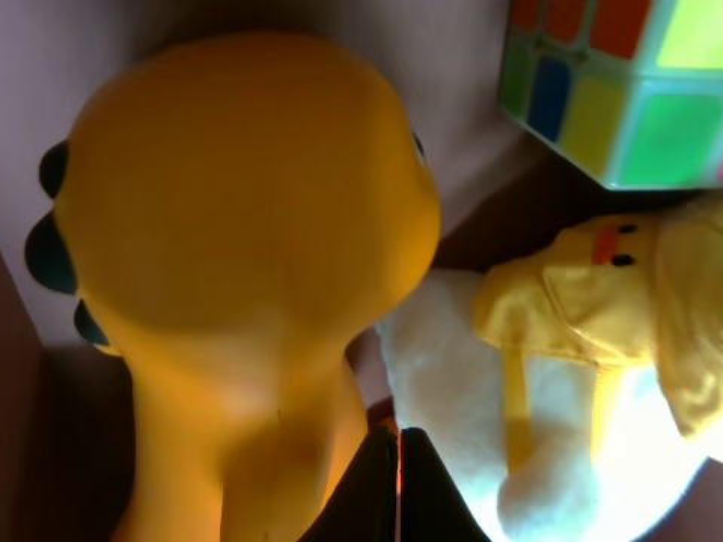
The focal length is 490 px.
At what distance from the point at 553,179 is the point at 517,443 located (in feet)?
0.256

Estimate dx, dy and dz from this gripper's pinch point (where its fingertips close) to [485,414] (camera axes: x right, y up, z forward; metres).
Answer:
(0.021, 0.002, 0.014)

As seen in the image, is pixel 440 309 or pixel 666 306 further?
pixel 440 309

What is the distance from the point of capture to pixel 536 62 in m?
0.102

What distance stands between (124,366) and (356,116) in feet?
0.384

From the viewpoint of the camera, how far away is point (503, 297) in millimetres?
111

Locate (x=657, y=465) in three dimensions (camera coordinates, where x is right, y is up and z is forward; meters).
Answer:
(0.064, -0.042, 0.099)

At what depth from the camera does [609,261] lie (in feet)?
0.317

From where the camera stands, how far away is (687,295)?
0.256 ft

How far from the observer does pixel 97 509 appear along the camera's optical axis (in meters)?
0.179

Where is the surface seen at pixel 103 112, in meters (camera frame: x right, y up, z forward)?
(-0.042, 0.026, 0.084)

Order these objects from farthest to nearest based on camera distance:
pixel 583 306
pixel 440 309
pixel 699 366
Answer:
pixel 440 309
pixel 583 306
pixel 699 366

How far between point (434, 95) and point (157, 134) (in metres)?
0.071

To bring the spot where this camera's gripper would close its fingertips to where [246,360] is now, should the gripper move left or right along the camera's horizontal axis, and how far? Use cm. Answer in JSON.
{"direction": "left", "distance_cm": 2.5}

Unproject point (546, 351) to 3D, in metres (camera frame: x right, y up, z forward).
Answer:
(0.040, -0.017, 0.102)

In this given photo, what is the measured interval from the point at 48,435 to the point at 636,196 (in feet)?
0.581

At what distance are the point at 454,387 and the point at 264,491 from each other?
0.048 meters

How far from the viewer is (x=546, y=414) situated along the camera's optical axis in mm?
100

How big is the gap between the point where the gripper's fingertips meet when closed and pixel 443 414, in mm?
24

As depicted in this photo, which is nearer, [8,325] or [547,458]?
[547,458]

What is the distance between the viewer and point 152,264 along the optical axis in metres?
0.078

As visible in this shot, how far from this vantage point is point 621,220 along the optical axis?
0.346 ft

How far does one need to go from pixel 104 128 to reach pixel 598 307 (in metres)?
0.095

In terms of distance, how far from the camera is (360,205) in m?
0.084

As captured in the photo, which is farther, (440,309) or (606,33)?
(440,309)

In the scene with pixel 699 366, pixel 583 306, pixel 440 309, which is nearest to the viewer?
pixel 699 366

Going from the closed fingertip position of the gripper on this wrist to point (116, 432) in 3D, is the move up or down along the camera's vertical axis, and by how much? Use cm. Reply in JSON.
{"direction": "down", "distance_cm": 2.1}
